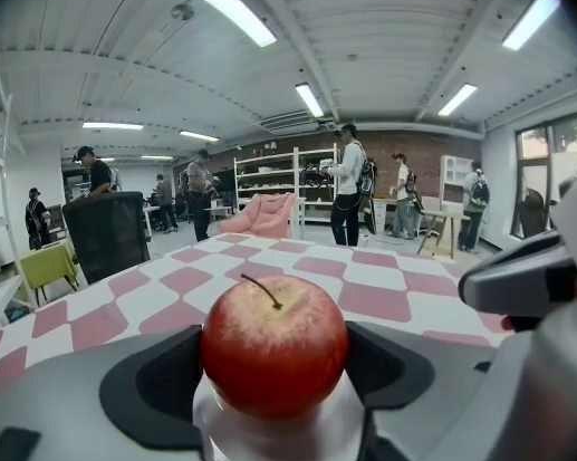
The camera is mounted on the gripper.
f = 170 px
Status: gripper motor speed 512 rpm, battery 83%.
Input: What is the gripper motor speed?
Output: The gripper motor speed is 512 rpm.
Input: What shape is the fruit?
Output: The fruit is roundish.
Input: Depth to the spot at pixel x=383, y=204, please. Use m. Round it. Tell me briefly.
Output: Approximately 3.9 meters.
Input: distance between the spot at pixel x=383, y=204 and the red apple near x=273, y=346? Use m. Round it. Tell me briefly.
Output: Just about 4.6 meters.
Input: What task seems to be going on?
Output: Gripping an apple
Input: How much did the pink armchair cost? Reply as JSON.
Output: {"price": null, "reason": "can't tell from the photo"}
